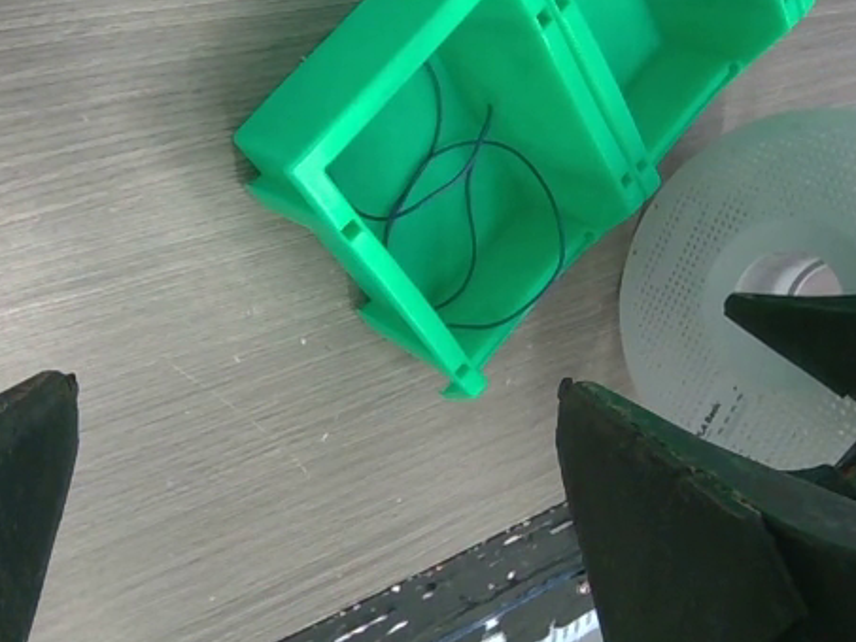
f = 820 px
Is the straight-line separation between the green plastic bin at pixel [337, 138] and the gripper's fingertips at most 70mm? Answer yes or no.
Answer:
No
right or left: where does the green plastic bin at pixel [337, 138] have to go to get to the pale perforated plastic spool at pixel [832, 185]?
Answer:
right
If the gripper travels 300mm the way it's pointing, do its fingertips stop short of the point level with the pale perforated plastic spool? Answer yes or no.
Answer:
No
